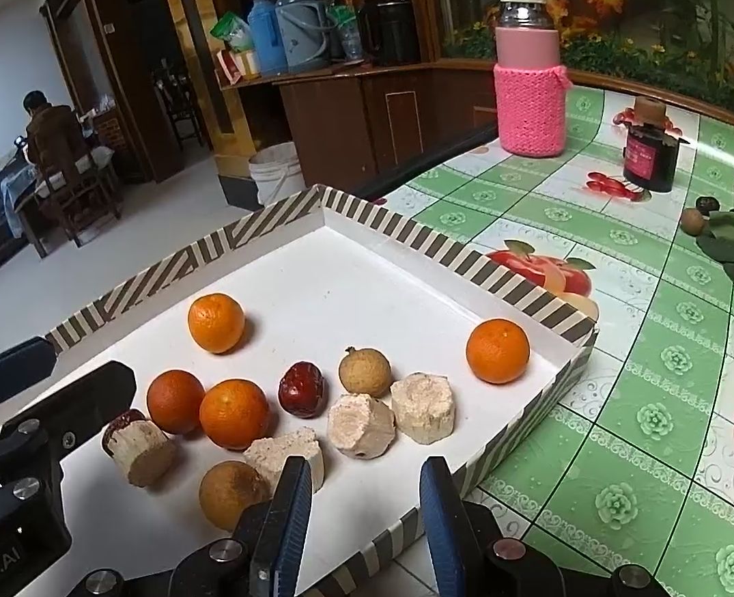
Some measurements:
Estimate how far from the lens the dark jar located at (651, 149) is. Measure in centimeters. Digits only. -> 32.7
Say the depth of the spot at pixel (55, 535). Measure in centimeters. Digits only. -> 6.1
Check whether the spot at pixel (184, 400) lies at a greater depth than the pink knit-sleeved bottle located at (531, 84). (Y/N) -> N.
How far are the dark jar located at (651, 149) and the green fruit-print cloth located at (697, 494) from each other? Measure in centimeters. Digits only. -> 33.4
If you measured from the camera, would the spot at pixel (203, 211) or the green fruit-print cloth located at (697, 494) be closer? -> green fruit-print cloth located at (697, 494)
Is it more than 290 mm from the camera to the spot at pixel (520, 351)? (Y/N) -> N.
